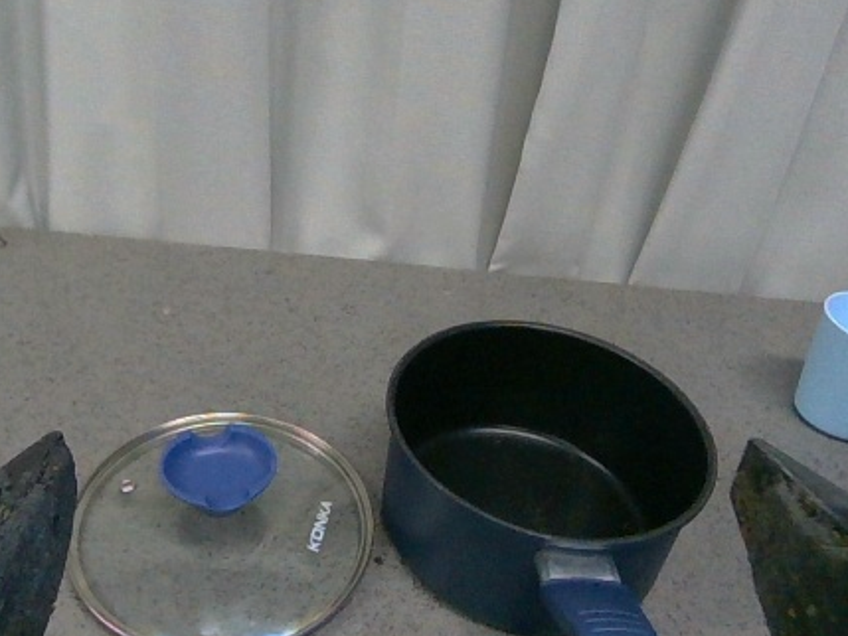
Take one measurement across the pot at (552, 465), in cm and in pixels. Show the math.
Real size ≈ 13.5 cm
Edges: (397, 548), (666, 552)
Size in pixels = √((666 − 397)² + (552 − 548)²) = 269 px
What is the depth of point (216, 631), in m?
0.395
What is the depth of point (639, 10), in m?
0.577
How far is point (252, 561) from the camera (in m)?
0.434
